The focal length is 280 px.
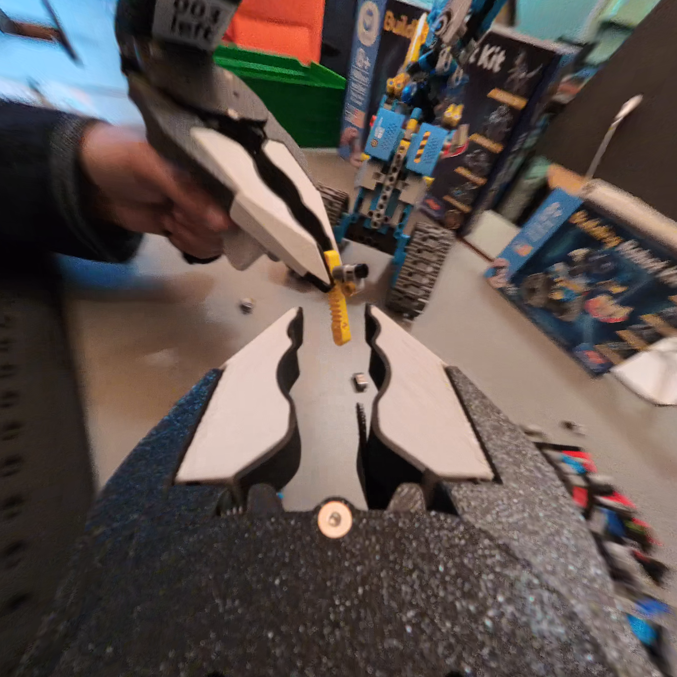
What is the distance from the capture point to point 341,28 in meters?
1.03

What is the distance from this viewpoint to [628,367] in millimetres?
334

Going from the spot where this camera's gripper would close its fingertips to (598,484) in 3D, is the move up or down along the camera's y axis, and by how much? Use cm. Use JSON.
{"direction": "down", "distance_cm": 13.0}

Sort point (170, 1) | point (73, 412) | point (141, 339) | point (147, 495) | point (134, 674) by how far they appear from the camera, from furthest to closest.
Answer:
1. point (141, 339)
2. point (73, 412)
3. point (170, 1)
4. point (147, 495)
5. point (134, 674)

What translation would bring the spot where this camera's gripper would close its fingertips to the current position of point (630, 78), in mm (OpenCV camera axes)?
(306, -256, 145)

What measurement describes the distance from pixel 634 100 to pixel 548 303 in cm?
21.3

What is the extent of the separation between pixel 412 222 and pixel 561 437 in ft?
1.20

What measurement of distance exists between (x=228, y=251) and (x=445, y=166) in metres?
0.40

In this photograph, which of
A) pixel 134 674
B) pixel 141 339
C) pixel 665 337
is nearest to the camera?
pixel 134 674

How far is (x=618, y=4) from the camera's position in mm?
2707

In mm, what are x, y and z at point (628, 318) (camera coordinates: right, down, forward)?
(296, -20, 289)

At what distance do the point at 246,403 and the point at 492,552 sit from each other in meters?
0.06

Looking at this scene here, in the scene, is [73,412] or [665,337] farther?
[665,337]

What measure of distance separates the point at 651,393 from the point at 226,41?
90.7cm

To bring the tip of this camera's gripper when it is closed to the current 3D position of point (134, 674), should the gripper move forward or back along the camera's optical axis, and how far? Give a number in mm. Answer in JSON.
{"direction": "back", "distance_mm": 116}

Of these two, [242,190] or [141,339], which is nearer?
[242,190]

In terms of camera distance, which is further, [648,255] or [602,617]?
[648,255]

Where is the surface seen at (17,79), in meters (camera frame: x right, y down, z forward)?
(-0.549, -0.442, 0.485)

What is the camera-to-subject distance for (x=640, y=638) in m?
0.16

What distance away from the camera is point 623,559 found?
0.19m

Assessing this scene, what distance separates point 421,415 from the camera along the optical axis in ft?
0.25

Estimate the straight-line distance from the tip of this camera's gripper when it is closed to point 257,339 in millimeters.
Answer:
56

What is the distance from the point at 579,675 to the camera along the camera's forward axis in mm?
36

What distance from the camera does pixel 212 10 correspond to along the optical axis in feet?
0.50

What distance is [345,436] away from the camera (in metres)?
0.21

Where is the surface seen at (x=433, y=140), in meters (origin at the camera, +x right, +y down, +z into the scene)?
(0.084, -0.174, 0.250)

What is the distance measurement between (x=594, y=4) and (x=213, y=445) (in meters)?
4.64
